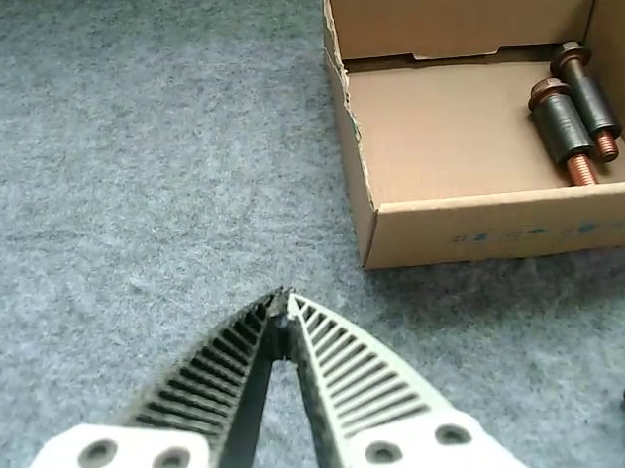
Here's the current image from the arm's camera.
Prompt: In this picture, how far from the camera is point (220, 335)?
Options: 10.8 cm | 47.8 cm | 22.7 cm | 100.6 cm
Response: 10.8 cm

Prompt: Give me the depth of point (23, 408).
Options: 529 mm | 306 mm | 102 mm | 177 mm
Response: 177 mm

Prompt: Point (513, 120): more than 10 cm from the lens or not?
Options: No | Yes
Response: Yes

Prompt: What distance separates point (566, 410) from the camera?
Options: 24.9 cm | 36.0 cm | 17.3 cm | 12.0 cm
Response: 17.3 cm

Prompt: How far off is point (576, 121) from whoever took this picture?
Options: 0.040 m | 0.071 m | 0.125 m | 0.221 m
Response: 0.221 m

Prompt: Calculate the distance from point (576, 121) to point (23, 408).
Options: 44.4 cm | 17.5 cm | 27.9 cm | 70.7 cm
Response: 27.9 cm

